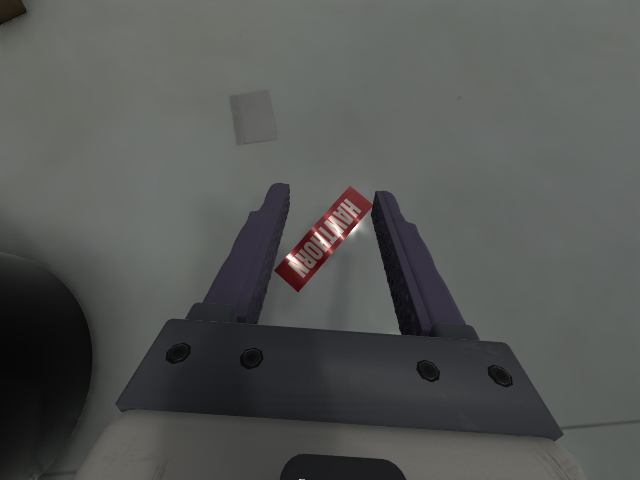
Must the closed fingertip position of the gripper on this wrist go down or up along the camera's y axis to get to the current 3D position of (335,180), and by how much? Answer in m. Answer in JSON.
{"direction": "up", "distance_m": 0.033}

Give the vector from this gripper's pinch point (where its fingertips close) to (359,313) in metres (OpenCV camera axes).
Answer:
(0.029, 0.091, 0.078)

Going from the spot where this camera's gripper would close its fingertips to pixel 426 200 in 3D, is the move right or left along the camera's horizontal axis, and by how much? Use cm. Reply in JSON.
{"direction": "right", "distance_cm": 9.7}

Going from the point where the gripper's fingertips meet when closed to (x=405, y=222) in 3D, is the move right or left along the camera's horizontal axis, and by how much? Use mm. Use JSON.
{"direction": "right", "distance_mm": 34}

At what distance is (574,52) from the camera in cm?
29.4

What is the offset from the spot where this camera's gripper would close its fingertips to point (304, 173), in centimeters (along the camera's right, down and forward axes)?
(-2.2, -4.0, 9.9)

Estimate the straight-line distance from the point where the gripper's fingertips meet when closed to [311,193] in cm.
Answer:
9.9

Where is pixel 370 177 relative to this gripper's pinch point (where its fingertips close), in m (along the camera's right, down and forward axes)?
(0.043, -0.037, 0.100)

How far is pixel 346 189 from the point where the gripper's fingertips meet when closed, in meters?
0.102

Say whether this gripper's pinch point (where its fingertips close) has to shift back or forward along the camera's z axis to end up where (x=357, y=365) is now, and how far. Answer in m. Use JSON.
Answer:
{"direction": "back", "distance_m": 0.110}

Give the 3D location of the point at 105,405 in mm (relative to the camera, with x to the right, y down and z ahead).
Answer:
(-181, 140, 228)

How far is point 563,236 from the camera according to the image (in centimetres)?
26.0

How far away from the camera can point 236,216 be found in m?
0.257

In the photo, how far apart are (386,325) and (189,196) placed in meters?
0.220

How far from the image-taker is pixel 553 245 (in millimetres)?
258

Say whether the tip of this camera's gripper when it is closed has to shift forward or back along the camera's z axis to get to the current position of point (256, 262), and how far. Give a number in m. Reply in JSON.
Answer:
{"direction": "back", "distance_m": 0.068}

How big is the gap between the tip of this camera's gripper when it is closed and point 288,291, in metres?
0.113

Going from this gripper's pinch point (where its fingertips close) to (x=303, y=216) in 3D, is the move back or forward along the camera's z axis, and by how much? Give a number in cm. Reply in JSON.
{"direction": "forward", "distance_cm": 9.2}

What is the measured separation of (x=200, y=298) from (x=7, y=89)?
0.293 m

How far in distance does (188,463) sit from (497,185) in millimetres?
312
